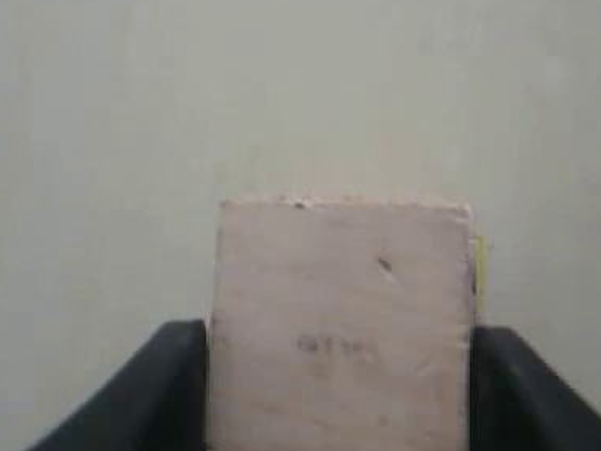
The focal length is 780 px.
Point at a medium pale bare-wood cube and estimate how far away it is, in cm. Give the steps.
Pixel: (346, 301)
Edges: (211, 325), (468, 333)
Apparent size = √((468 − 211)² + (333 − 325)²) = 257 px
Real size ≈ 4.0 cm
Distance from the camera = focal length × real size / apparent size = 780 × 4.0 / 257 = 12.1 cm
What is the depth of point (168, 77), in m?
0.372
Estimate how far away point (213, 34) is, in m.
0.376
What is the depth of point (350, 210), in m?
0.127
